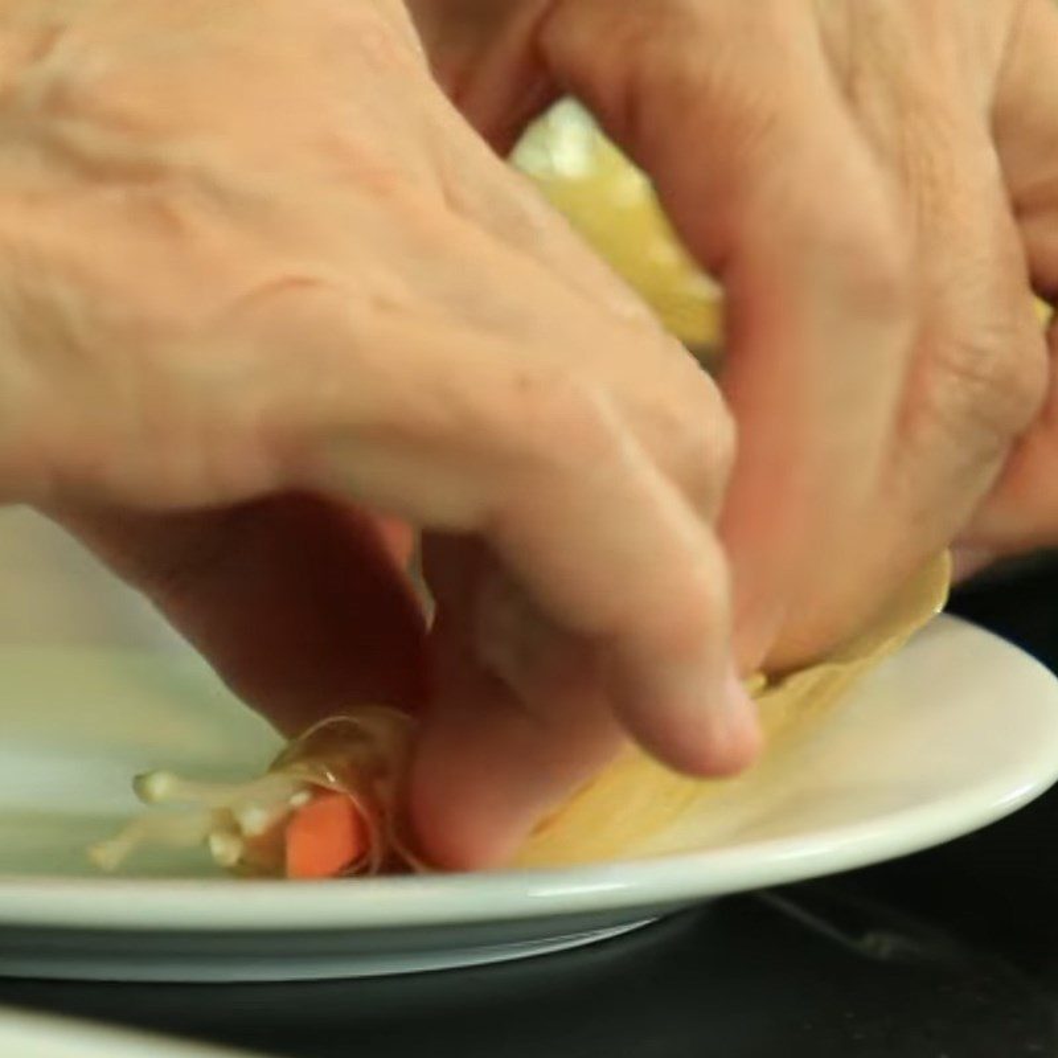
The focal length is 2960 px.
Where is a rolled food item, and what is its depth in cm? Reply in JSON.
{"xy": [376, 749], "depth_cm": 40.3}
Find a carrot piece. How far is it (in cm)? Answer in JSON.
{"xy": [324, 837], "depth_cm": 38.4}
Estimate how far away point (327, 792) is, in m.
0.391
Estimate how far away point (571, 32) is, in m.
0.440
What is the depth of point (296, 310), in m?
0.316
